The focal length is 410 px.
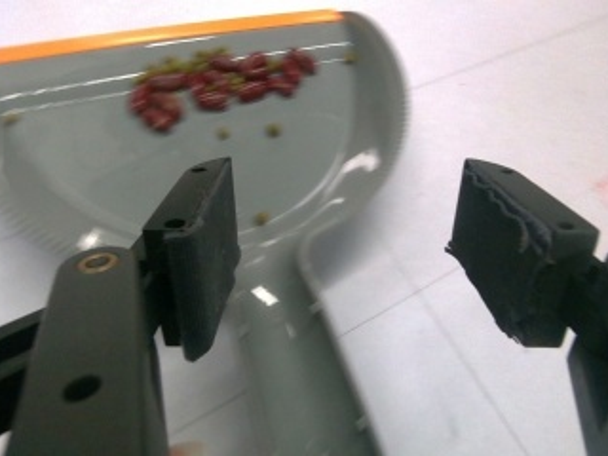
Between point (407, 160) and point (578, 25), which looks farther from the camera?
point (578, 25)

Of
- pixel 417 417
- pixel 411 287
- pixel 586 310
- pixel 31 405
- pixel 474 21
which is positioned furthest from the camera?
pixel 474 21

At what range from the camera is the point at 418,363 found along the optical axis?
0.15m

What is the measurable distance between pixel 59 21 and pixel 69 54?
0.03 metres

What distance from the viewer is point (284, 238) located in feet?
0.56

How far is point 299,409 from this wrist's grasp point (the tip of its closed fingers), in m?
0.07

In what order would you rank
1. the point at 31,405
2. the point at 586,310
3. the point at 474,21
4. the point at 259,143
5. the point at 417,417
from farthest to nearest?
1. the point at 474,21
2. the point at 259,143
3. the point at 417,417
4. the point at 586,310
5. the point at 31,405

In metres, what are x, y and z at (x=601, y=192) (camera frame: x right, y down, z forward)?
(0.146, -0.017, 0.195)

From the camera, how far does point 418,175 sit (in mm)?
190

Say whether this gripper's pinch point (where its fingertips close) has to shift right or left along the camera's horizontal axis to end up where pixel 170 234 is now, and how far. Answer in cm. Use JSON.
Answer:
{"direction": "left", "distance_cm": 3.2}

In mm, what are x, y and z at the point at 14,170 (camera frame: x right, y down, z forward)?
(-117, -23, 170)

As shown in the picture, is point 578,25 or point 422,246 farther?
point 578,25

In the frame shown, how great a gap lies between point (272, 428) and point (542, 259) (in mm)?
101

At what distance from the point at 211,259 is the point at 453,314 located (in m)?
0.12

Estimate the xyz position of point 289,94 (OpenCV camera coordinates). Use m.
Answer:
(-0.007, -0.066, 0.204)

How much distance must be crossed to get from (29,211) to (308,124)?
0.400ft

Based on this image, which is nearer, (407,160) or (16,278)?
(16,278)

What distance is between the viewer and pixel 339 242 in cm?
17.1

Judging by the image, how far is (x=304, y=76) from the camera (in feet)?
0.69

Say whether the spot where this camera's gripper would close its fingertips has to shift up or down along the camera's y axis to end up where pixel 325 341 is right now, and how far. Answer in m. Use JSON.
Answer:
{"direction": "down", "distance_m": 0.046}

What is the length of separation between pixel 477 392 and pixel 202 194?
0.13 meters

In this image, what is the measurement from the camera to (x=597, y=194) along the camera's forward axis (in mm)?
194

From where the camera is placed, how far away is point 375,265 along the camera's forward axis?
0.17m

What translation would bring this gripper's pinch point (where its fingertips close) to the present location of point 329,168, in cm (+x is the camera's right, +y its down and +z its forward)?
(0.3, -2.3, 8.0)

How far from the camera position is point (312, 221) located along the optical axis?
0.17 meters

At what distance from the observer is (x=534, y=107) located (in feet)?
0.71

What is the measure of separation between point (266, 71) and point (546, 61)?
165 mm
